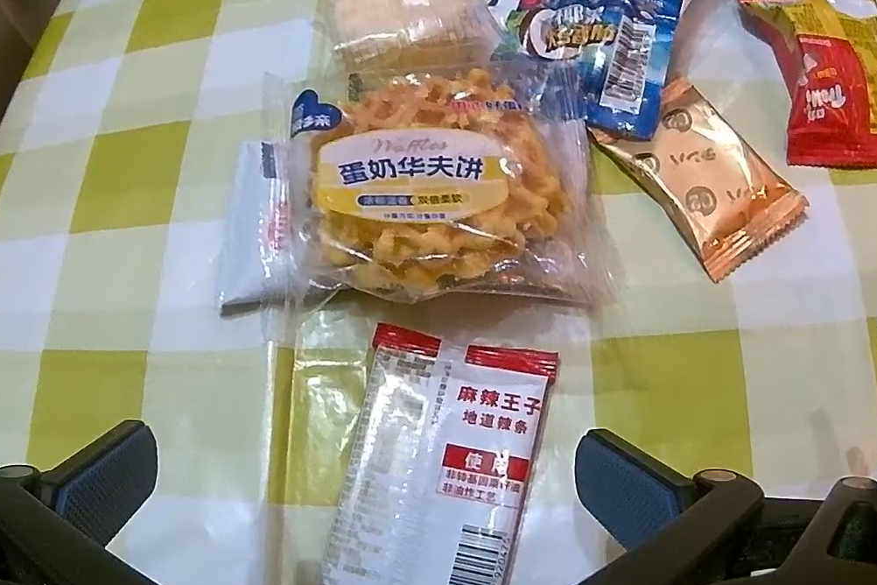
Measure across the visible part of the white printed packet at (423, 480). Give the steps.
Physical span ≈ 5.8 cm
Edge pixels: (348, 463), (521, 503)
Apparent span = √((521 - 348)² + (503 - 463)²) = 178 px
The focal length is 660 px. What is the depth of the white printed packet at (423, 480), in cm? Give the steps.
Depth = focal length · physical span / apparent span = 660 · 5.8 / 178 = 21.5 cm
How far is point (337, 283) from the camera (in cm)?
19.7
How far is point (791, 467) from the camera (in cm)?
18.1
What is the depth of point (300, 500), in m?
0.213
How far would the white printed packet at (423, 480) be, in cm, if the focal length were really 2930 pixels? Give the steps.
Depth = focal length · physical span / apparent span = 2930 · 5.8 / 178 = 95.5 cm
